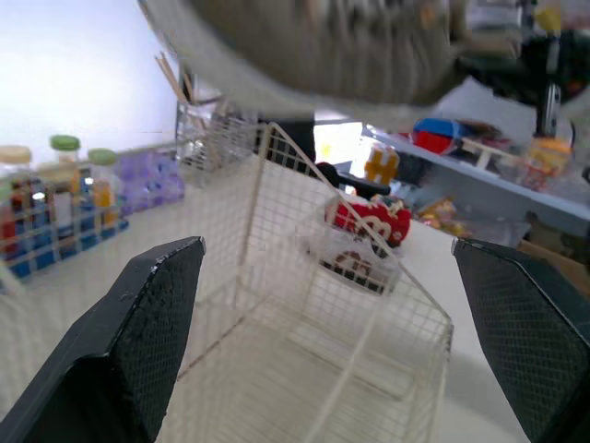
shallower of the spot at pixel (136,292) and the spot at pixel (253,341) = The spot at pixel (136,292).
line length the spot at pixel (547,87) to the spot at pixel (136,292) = 33.3cm.
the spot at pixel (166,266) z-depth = 7.6cm.
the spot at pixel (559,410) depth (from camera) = 6.2cm.
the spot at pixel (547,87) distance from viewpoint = 28.2cm.
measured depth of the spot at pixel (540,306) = 6.6cm.
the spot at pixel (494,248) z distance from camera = 8.7cm.
